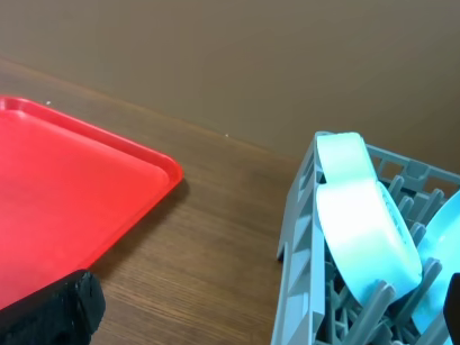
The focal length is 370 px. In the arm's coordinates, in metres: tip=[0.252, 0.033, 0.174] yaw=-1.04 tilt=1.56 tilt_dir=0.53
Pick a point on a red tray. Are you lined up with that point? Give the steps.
Red tray: at (35, 184)
Spot straight below the gripper: below the picture
Offset right in the picture ~ -0.204 m
Offset up in the picture ~ 0.258 m
Picture right, in the arm's axes = (cos(yaw), sin(yaw)) = (cos(-1.04), sin(-1.04)) = (0.506, -0.862)
Picture up, in the arm's axes = (-sin(yaw), cos(yaw)) = (0.862, 0.506)
Move = offset right * picture right + offset up * picture up = -0.204 * (0.506, -0.862) + 0.258 * (0.862, 0.506) = (0.119, 0.306) m
Goal = tip + move = (0.252, 0.033) + (0.119, 0.306) = (0.371, 0.339) m
Length of the move = sqrt(0.119**2 + 0.306**2) = 0.328 m
Lined up (within 0.02 m)? 0.328 >= 0.02, so no
